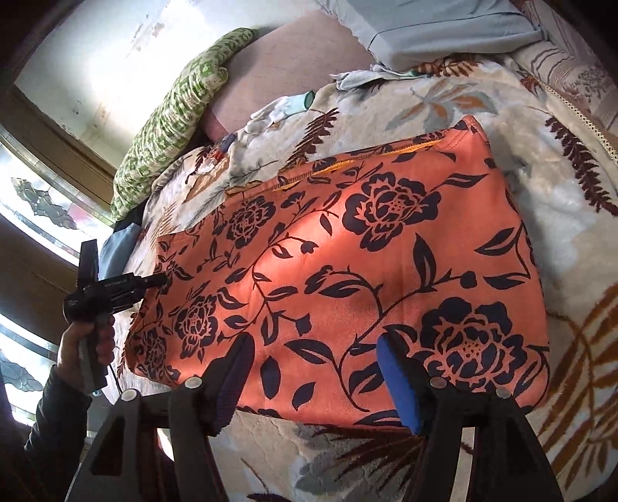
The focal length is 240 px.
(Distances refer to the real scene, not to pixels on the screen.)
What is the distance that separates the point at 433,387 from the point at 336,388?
83 mm

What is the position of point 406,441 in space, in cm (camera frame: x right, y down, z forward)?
(6.2, 11.3, 12.1)

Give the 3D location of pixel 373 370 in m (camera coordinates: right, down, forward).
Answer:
(0.037, 0.061, 0.136)

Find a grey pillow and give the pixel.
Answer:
(443, 23)

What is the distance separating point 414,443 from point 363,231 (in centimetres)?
15.8

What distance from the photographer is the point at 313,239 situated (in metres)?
0.196

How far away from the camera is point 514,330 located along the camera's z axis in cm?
9.6

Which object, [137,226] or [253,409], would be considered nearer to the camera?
[253,409]

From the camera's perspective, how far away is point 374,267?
6.22 inches

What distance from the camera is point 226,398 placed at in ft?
0.245

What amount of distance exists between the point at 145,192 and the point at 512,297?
2.966 ft

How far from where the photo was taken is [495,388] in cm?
9.0

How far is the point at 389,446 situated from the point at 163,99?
2.852 feet

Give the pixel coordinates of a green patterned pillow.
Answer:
(174, 115)

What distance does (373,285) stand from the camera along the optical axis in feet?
0.506

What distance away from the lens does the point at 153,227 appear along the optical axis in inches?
21.58

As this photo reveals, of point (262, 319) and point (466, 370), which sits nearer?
point (466, 370)

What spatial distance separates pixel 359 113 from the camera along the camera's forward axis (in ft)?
1.012

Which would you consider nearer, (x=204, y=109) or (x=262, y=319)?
(x=262, y=319)
